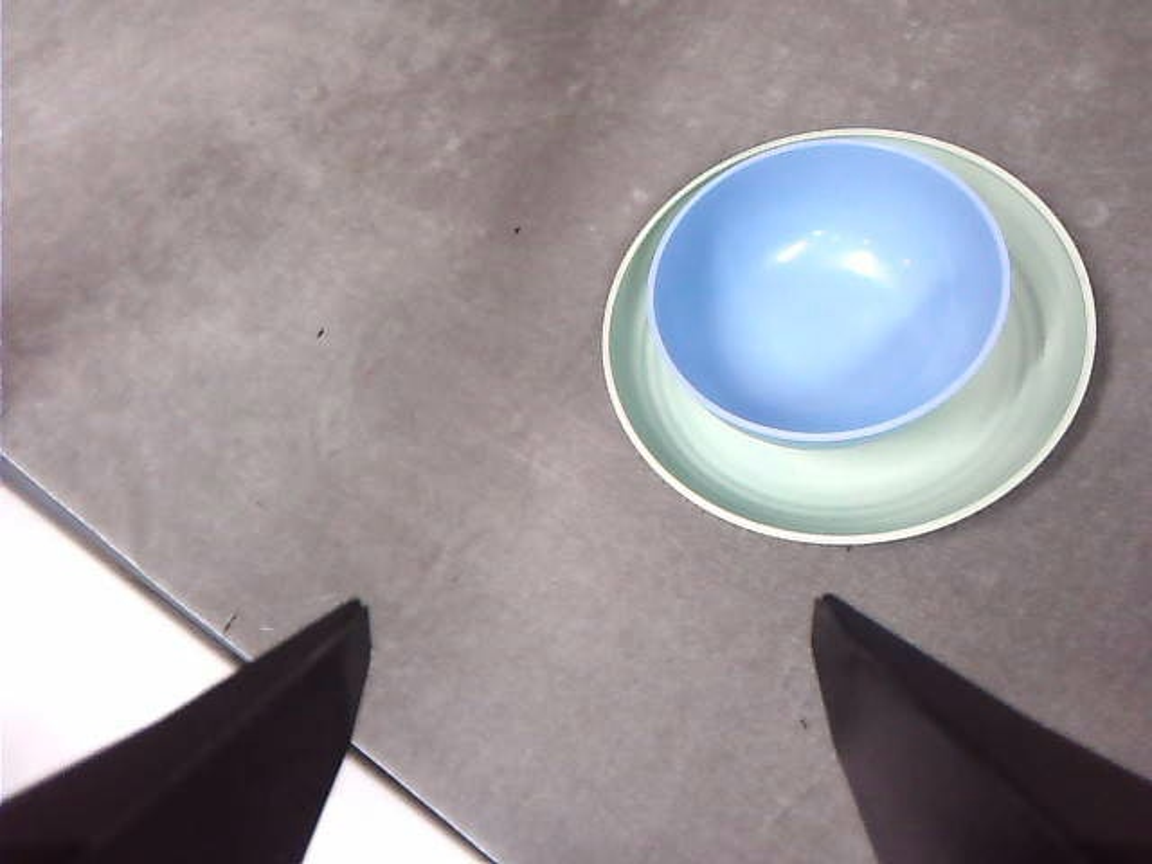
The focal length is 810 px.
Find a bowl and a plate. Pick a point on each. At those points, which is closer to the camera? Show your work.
Bowl: pixel (828, 288), depth ~ 38.1 cm
Plate: pixel (900, 486), depth ~ 33.4 cm
Depths: 33.4 < 38.1
Answer: plate
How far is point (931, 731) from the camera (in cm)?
8.7
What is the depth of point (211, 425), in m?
0.441
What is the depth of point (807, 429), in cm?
35.1
